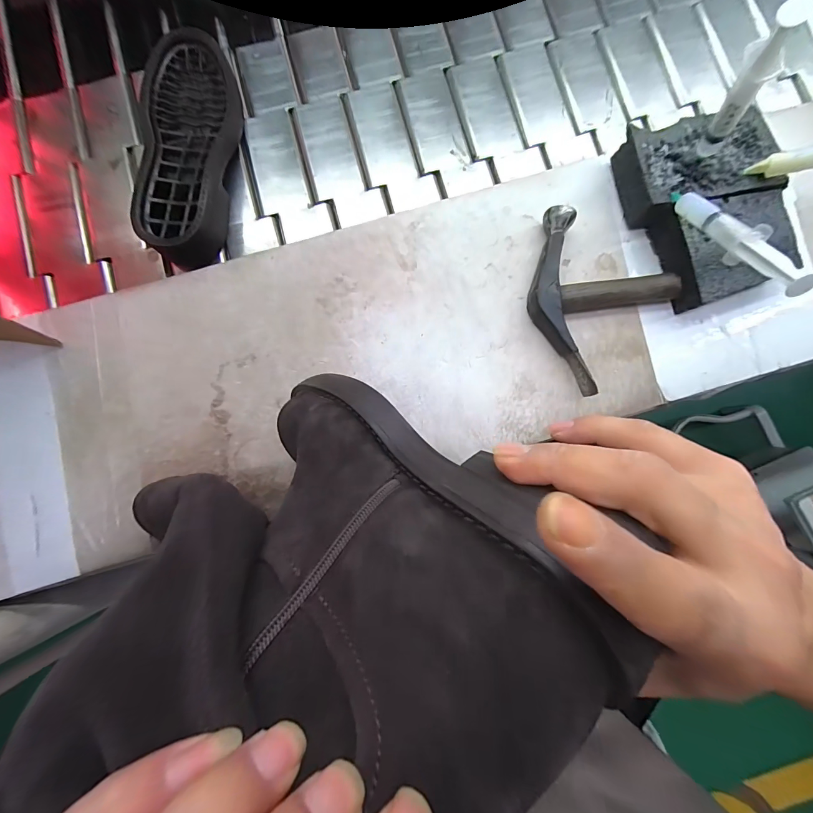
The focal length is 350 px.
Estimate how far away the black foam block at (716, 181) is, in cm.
32.0
